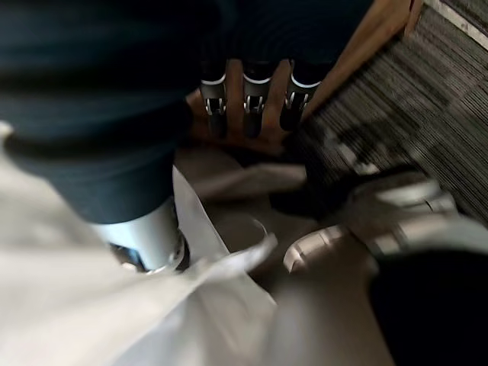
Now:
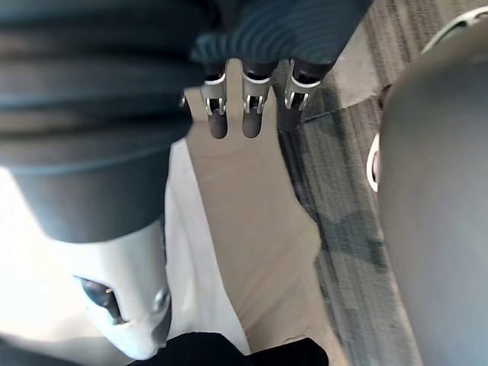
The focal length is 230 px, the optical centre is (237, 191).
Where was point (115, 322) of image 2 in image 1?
on the gripper
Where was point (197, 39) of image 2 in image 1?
on the gripper
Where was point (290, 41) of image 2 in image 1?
on the gripper
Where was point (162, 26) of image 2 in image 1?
on the gripper
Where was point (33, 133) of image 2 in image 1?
on the gripper
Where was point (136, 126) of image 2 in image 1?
on the gripper
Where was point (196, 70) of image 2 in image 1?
on the gripper
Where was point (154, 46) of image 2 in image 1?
on the gripper
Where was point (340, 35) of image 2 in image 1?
on the gripper
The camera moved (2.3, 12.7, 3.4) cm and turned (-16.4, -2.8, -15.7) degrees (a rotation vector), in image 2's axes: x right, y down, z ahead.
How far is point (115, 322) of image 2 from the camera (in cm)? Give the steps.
In image 1: it moves with the camera, so can't triangulate
Depth by eye ≈ 8.8 cm
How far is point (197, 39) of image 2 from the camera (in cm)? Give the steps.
In image 1: it moves with the camera, so can't triangulate
Depth by eye ≈ 5.5 cm
